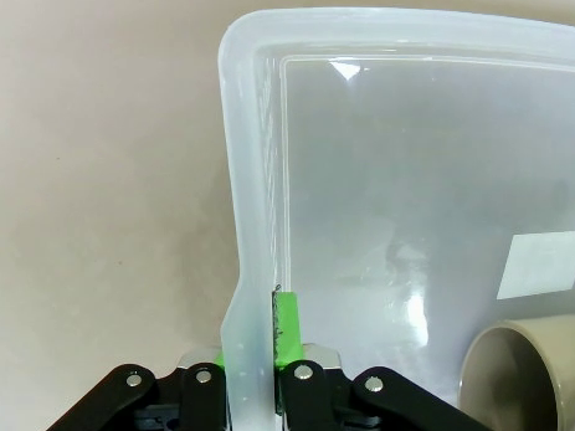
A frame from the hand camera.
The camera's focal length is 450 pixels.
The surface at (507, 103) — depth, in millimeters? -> Approximately 159 mm.
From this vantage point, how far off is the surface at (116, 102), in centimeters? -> 15.9 cm.
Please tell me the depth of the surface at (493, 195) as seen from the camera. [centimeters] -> Somewhere near 17.4 cm.
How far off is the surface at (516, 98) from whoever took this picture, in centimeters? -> Approximately 15.8 cm.
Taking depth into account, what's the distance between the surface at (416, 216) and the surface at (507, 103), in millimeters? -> Best guess: 58 mm.
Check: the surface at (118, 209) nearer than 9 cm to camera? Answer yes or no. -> No
